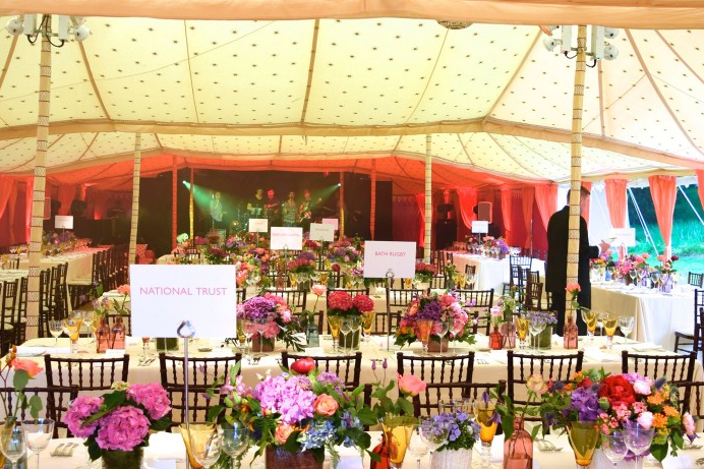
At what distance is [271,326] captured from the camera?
570 centimetres

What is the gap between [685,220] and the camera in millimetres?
21488

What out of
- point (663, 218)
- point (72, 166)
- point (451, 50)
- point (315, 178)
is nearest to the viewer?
point (451, 50)

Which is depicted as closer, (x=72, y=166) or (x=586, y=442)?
(x=586, y=442)

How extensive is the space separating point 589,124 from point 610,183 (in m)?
5.62

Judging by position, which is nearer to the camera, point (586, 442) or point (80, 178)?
point (586, 442)

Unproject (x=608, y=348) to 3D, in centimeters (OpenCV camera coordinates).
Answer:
(193, 86, 631)

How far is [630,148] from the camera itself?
43.2ft

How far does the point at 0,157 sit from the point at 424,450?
1717cm

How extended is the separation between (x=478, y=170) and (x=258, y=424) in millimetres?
18684

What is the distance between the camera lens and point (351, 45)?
964cm

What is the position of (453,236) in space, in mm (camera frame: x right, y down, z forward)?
(2979, 64, 24776)

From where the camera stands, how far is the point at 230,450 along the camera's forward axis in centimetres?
275

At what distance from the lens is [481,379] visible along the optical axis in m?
5.75

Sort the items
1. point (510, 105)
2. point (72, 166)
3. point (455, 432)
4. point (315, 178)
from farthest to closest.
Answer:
point (315, 178) → point (72, 166) → point (510, 105) → point (455, 432)

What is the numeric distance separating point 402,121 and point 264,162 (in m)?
10.3

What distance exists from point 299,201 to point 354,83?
487 inches

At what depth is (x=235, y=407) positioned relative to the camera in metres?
2.81

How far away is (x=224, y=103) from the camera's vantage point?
11870 millimetres

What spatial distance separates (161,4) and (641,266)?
31.0ft

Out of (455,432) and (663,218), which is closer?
(455,432)

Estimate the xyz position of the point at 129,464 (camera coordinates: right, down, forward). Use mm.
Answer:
(-770, 796, 2904)

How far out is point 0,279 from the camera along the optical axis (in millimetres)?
12238
